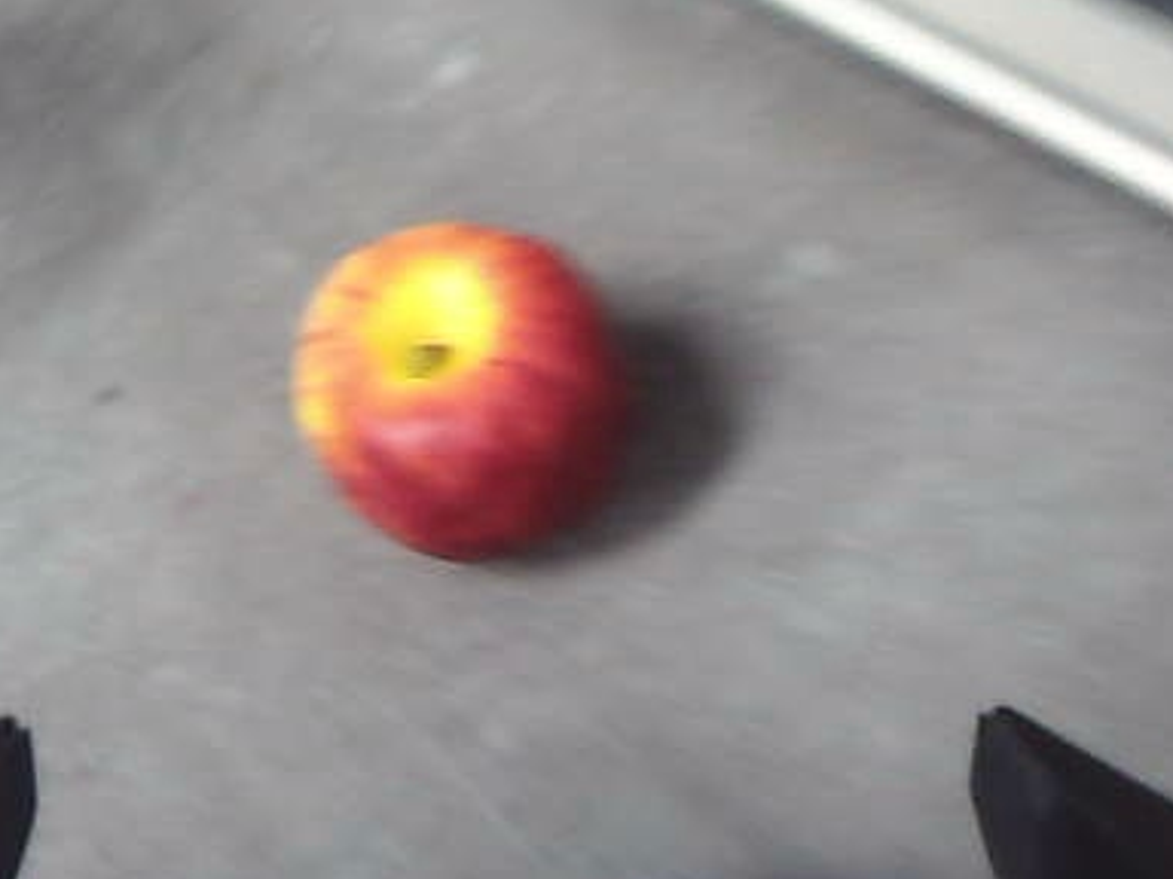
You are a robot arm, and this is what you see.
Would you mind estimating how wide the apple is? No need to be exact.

~3 in

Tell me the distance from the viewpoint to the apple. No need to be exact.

~11 in

